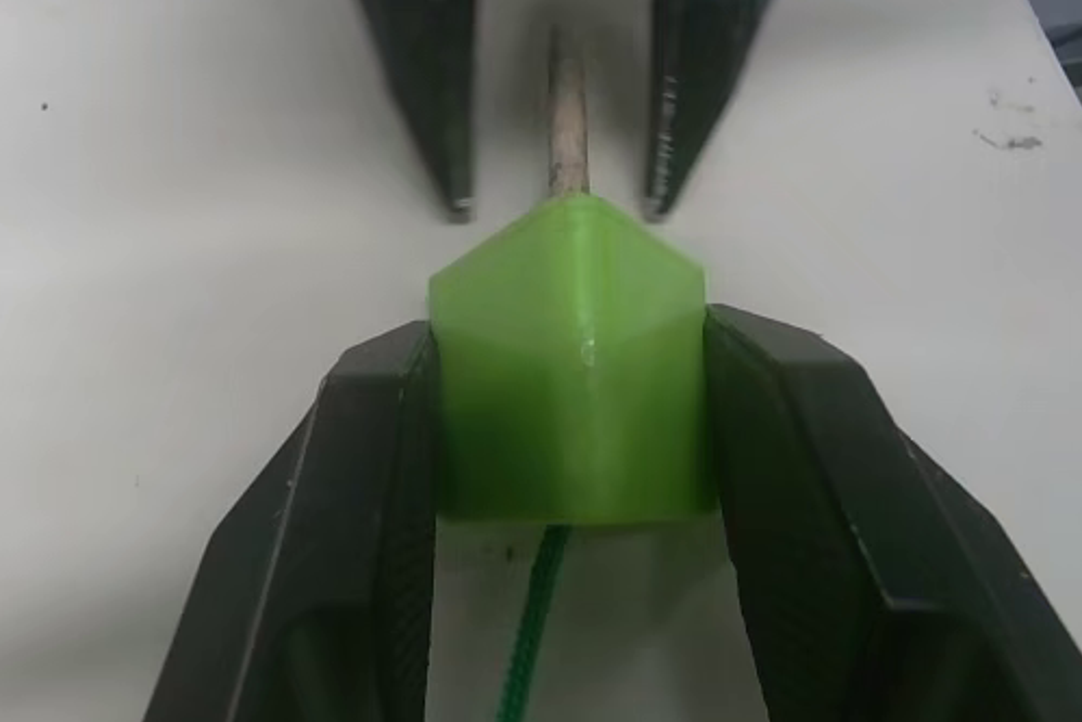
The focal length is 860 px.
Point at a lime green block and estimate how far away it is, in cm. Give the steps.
Location: (564, 365)
Edges: (560, 196), (579, 525)
Size in the image = √((579 - 560)² + (525 - 196)²) = 330 px
Actual size ≈ 3.2 cm
Distance from the camera = focal length · actual size / size in the image = 860 · 3.2 / 330 = 8.3 cm
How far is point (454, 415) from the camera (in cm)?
9.0
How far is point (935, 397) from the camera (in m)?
0.10
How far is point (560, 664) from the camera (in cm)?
8.6
